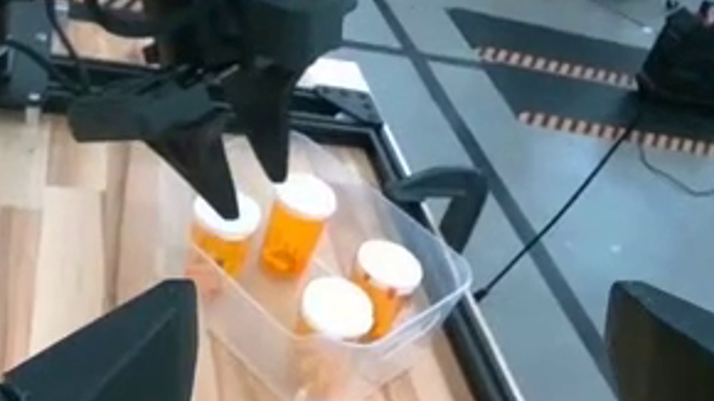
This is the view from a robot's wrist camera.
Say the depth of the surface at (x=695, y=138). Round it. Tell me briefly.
128 inches, roughly.
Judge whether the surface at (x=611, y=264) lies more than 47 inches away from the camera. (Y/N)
Y.
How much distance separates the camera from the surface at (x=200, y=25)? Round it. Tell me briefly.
I'd estimate 16 inches.
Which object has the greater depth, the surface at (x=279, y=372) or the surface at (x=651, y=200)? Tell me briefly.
I'd go with the surface at (x=651, y=200).
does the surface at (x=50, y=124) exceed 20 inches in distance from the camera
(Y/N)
Y.
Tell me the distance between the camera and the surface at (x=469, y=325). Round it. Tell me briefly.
Around 24 inches.
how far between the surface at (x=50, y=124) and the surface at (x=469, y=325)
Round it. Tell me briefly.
Around 15 inches, point to point.
